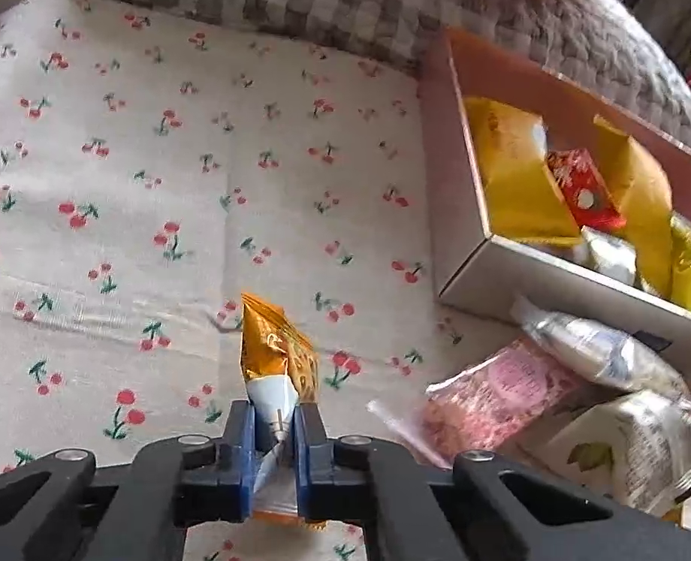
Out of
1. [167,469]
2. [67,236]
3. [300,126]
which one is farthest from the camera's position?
[300,126]

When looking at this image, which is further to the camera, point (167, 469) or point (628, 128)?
point (628, 128)

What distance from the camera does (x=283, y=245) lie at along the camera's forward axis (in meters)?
0.25

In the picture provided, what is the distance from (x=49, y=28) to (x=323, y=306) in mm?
222

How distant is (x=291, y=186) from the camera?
0.882ft

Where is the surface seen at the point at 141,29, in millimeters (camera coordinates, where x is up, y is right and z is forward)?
(154, -120, 299)

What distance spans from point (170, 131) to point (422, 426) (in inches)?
7.29

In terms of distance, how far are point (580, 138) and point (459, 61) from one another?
115mm

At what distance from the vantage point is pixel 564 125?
15.18 inches

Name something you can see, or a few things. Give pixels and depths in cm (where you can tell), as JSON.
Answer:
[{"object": "orange packet", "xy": [279, 369], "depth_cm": 14.9}, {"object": "pink packet", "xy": [496, 392], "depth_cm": 21.0}, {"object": "cherry cloth", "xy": [67, 242], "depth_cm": 20.7}, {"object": "clear-wrapped bar", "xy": [600, 358]}, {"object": "box", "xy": [600, 294], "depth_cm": 24.2}]

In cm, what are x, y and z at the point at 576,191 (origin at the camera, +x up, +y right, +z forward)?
(5.1, 13.5, 30.3)

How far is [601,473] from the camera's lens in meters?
0.22

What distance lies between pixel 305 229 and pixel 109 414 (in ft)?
0.40

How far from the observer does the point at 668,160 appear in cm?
40.1

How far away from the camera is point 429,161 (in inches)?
12.16

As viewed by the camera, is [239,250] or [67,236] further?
[239,250]

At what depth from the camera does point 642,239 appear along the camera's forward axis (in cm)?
30.7

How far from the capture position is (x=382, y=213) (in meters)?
0.28
